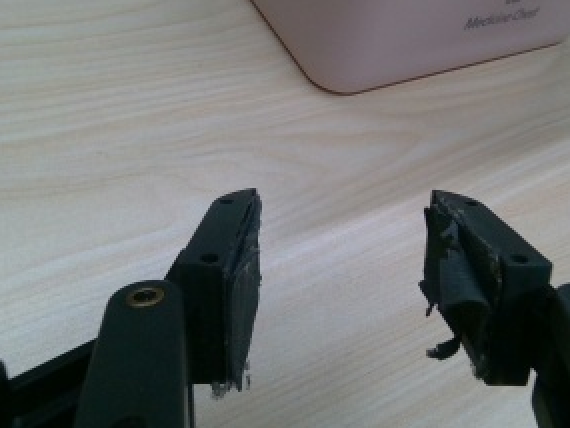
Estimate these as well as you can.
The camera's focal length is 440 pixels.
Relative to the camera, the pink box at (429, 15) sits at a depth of 19.6 centimetres.
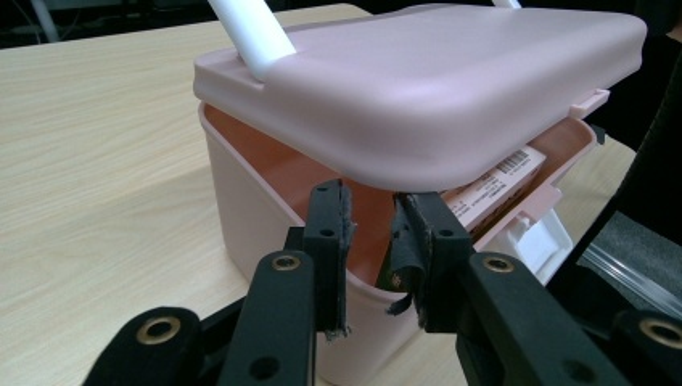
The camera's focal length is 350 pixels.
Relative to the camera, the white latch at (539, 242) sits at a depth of 19.3 centimetres.
